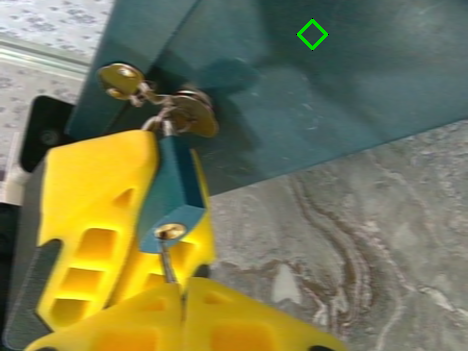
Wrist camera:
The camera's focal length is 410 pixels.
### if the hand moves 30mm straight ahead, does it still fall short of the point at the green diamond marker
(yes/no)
No.

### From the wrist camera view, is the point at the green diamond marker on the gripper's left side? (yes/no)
No.

